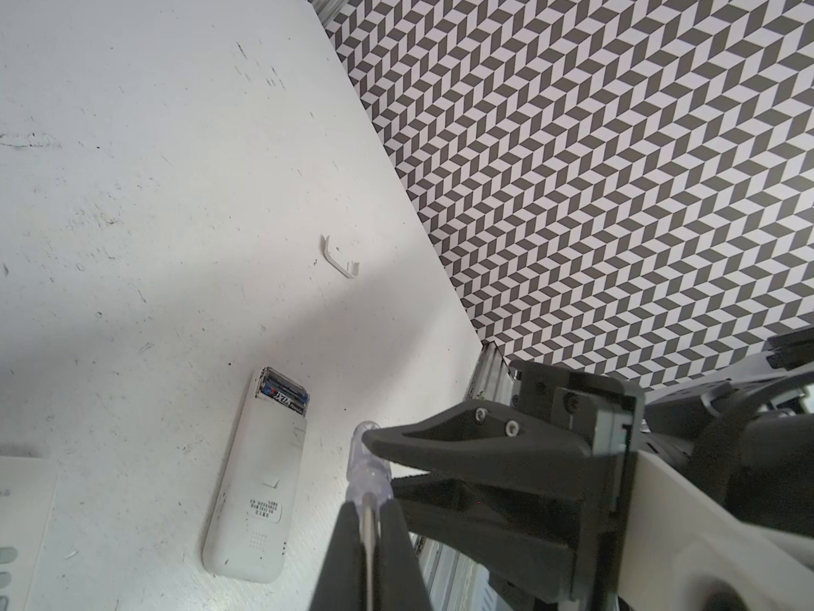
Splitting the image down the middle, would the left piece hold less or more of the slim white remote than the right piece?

More

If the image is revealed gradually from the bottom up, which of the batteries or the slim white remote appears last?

The batteries

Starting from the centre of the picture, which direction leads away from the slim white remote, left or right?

Right

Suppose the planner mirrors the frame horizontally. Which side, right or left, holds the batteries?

Right

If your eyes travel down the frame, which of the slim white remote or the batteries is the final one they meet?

The slim white remote

